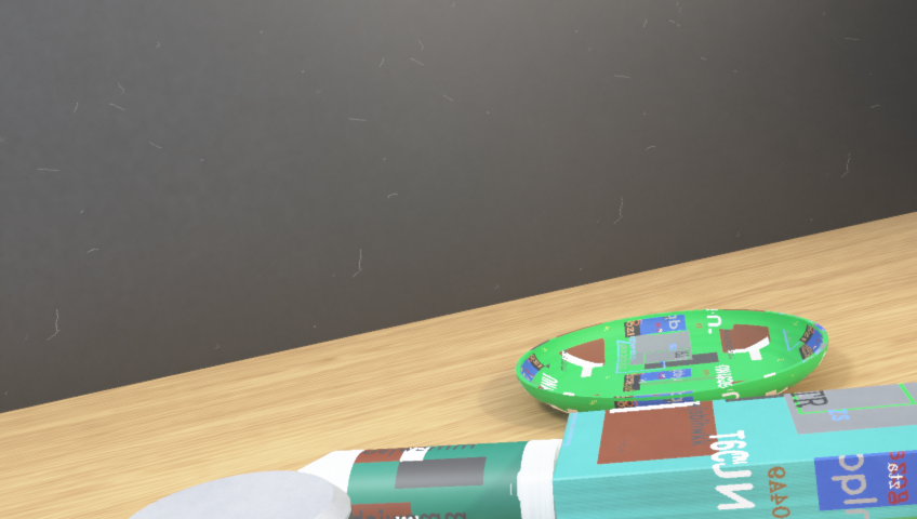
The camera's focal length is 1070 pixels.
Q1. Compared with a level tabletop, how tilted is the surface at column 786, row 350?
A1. approx. 31 degrees

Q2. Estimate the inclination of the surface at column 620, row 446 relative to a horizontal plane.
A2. approx. 0 degrees

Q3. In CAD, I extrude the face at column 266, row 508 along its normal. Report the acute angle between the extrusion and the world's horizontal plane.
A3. approx. 90 degrees

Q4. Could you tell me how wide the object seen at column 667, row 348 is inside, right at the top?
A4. approx. 20 centimeters

